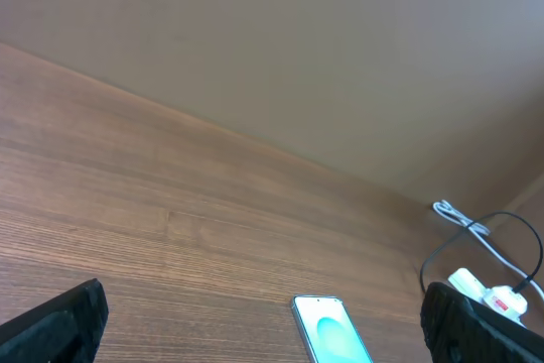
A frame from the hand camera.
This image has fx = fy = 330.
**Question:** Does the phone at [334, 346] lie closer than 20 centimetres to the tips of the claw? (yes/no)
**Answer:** no

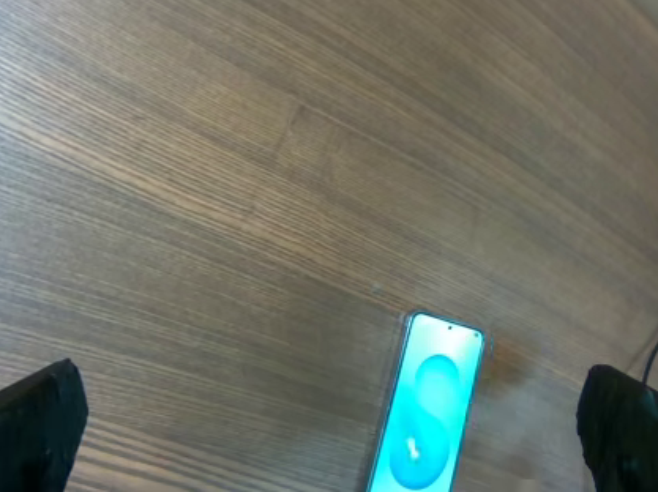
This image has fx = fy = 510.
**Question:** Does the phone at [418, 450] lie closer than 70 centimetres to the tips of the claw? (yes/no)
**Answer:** yes

